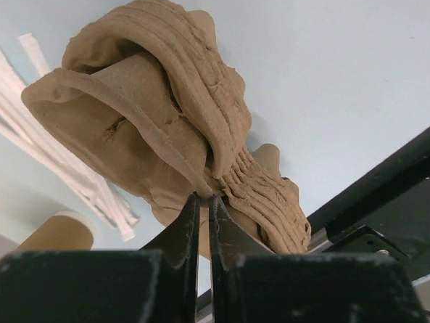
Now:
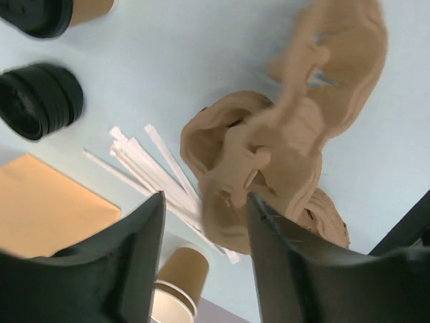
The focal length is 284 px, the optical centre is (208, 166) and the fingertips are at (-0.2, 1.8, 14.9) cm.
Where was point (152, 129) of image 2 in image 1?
[33, 43]
